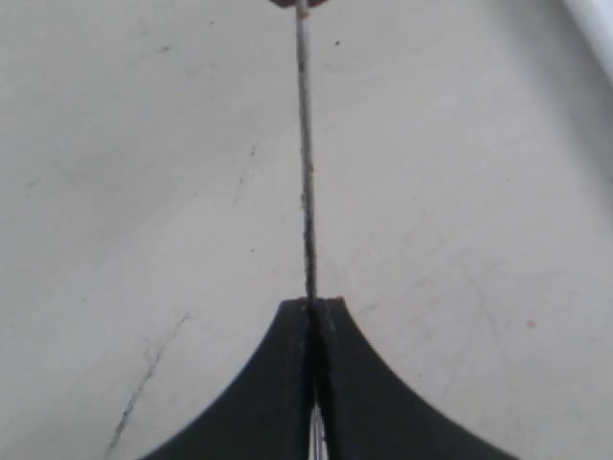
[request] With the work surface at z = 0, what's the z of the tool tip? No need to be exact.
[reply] Roughly 6 cm.
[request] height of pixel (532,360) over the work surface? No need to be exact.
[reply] Roughly 0 cm.
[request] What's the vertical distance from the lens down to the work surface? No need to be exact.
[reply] Roughly 18 cm.
